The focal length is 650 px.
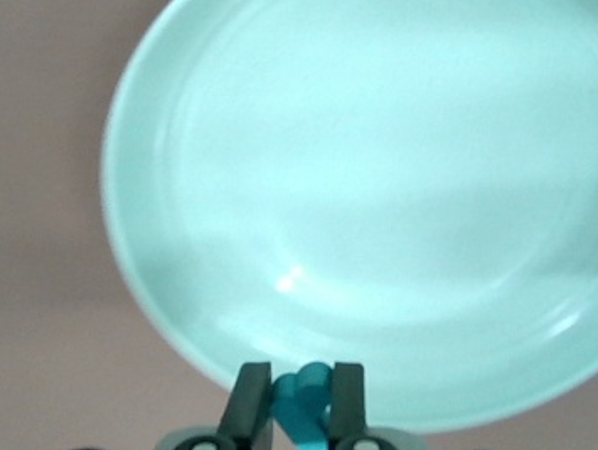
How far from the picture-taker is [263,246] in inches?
9.63

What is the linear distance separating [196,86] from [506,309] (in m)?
0.143

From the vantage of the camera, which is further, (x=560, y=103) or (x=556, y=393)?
(x=556, y=393)

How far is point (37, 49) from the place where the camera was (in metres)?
0.216

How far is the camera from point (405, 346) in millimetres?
262

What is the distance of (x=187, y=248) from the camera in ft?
0.790

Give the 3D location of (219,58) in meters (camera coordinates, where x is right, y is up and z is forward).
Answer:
(-0.025, 0.053, 0.206)

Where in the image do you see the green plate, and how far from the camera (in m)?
(411, 149), 0.221 m

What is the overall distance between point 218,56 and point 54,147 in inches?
2.84

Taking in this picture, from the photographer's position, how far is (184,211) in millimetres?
234

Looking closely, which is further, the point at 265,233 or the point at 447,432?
the point at 447,432

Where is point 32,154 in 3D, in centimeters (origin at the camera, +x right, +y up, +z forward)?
(-9.4, 2.6, 23.7)

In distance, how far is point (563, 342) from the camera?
0.807ft

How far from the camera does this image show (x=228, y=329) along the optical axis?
25.5 cm

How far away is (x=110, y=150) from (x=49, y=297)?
9.5 centimetres

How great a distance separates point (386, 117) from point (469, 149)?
3.1cm

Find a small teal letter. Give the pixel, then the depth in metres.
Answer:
(300, 401), 0.157 metres

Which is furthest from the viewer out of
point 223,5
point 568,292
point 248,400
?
point 568,292

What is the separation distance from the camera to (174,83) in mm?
206
